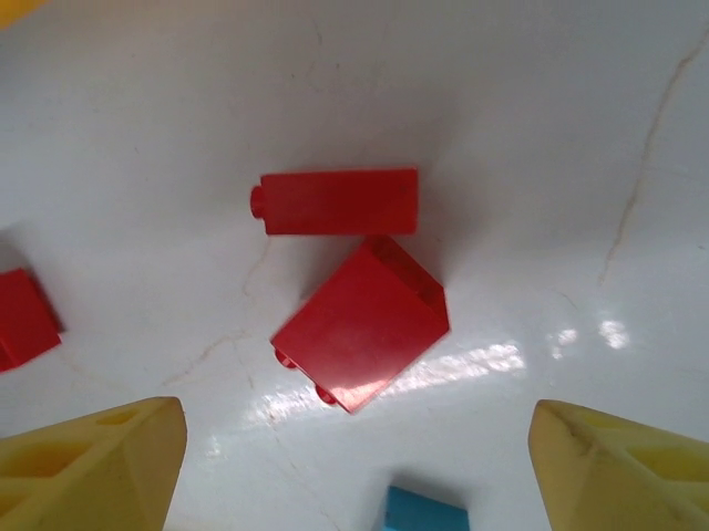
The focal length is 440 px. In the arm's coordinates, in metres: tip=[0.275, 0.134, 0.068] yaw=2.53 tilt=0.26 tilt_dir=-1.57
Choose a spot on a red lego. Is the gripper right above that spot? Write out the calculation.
Red lego: at (378, 314)
Going straight down, the gripper lands at: (371, 369)
Error right in the image ≈ 0.002 m
Error up in the image ≈ 0.016 m
Image right, in the arm's axes = (cos(yaw), sin(yaw)) = (cos(2.53), sin(2.53)) = (-0.819, 0.574)
Image up, in the arm's axes = (-sin(yaw), cos(yaw)) = (-0.574, -0.819)
Move = error right * image right + error up * image up = 0.002 * (-0.819, 0.574) + 0.016 * (-0.574, -0.819) = (-0.011, -0.012) m
New position = tip + move = (0.275, 0.134) + (-0.011, -0.012) = (0.264, 0.122) m
Length of the move = sqrt((-0.011)^2 + (-0.012)^2) = 0.016 m
Lined up (within 0.02 m)? 0.016 < 0.02, so yes
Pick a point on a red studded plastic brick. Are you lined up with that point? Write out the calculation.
Red studded plastic brick: at (28, 325)
Going straight down, the gripper lands at: (371, 369)
Error right in the image ≈ -0.125 m
Error up in the image ≈ -0.003 m
Image right, in the arm's axes = (cos(yaw), sin(yaw)) = (cos(2.53), sin(2.53)) = (-0.819, 0.574)
Image up, in the arm's axes = (-sin(yaw), cos(yaw)) = (-0.574, -0.819)
Move = error right * image right + error up * image up = -0.125 * (-0.819, 0.574) + (-0.003) * (-0.574, -0.819) = (0.104, -0.069) m
New position = tip + move = (0.275, 0.134) + (0.104, -0.069) = (0.379, 0.065) m
Length of the move = sqrt(0.104^2 + (-0.069)^2) = 0.125 m
Lined up (within 0.02 m)? 0.125 >= 0.02, so no
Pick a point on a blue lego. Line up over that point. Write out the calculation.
Blue lego: at (412, 511)
Going straight down, the gripper lands at: (371, 369)
Error right in the image ≈ 0.014 m
Error up in the image ≈ -0.068 m
Image right, in the arm's axes = (cos(yaw), sin(yaw)) = (cos(2.53), sin(2.53)) = (-0.819, 0.574)
Image up, in the arm's axes = (-sin(yaw), cos(yaw)) = (-0.574, -0.819)
Move = error right * image right + error up * image up = 0.014 * (-0.819, 0.574) + (-0.068) * (-0.574, -0.819) = (0.028, 0.064) m
New position = tip + move = (0.275, 0.134) + (0.028, 0.064) = (0.303, 0.198) m
Length of the move = sqrt(0.028^2 + 0.064^2) = 0.070 m
Lined up to begin with (within 0.02 m)? 0.070 >= 0.02, so no
